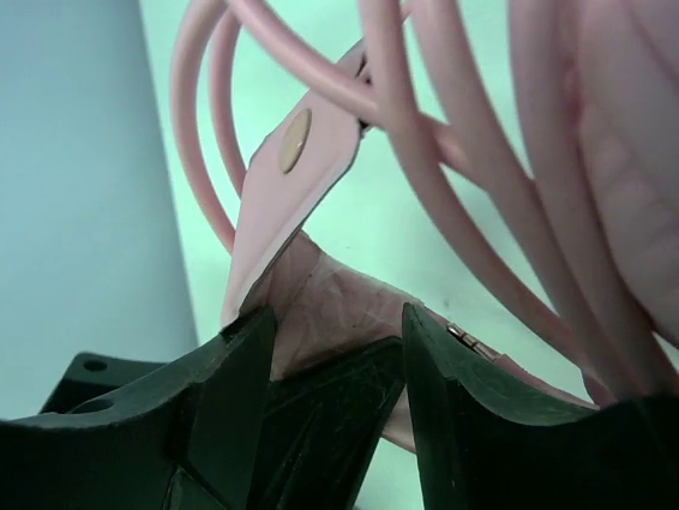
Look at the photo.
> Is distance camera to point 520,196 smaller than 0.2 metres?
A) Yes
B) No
A
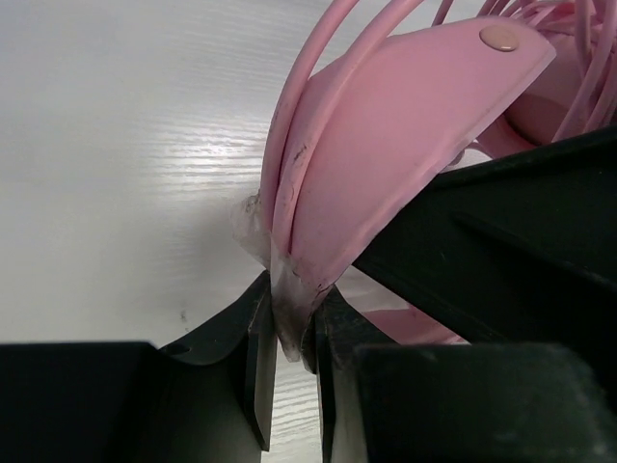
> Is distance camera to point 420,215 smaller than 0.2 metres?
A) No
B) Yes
B
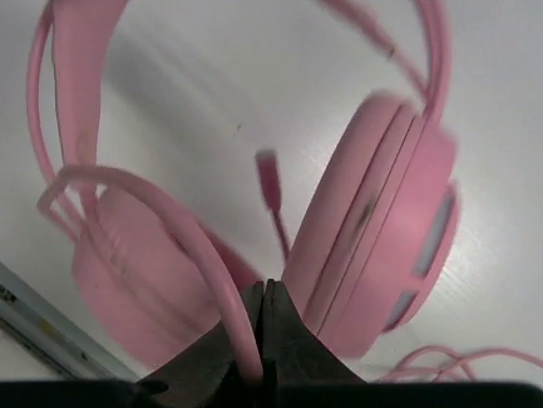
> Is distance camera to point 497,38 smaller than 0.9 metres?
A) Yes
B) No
A
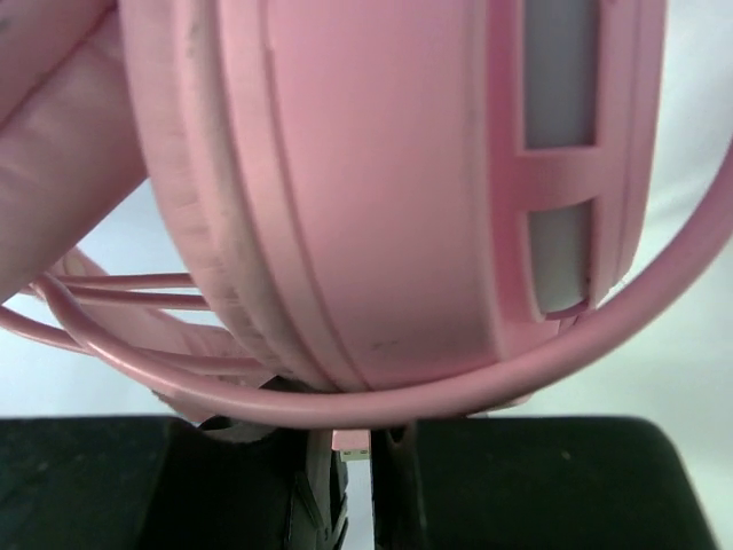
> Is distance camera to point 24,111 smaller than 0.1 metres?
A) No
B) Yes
B
